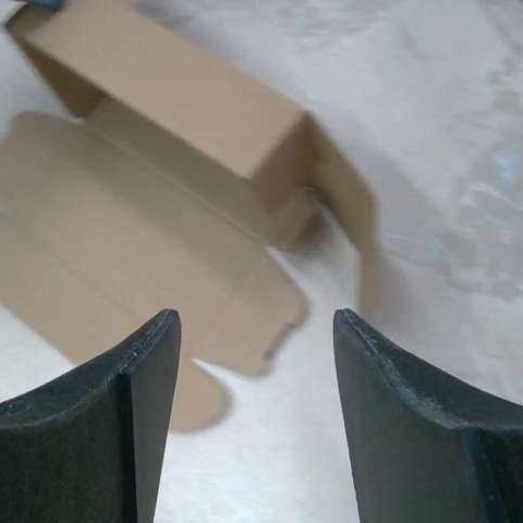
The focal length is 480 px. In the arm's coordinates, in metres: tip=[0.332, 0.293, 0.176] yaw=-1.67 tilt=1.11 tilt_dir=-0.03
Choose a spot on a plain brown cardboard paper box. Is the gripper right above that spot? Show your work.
Plain brown cardboard paper box: pixel (150, 193)
Spot straight below the gripper: (297, 343)
Offset right in the image ≈ -0.102 m
Offset up in the image ≈ 0.107 m
Image right, in the arm's axes = (cos(yaw), sin(yaw)) = (cos(-1.67), sin(-1.67)) = (-0.099, -0.995)
Image up, in the arm's axes = (-sin(yaw), cos(yaw)) = (0.995, -0.099)
Move = offset right · image right + offset up · image up = -0.102 · (-0.099, -0.995) + 0.107 · (0.995, -0.099) = (0.117, 0.091) m
Target = tip + move = (0.332, 0.293) + (0.117, 0.091) = (0.449, 0.384) m
Distance to move = √(0.117² + 0.091²) = 0.148 m
Lined up (within 0.02 m)? 0.148 ≥ 0.02, so no
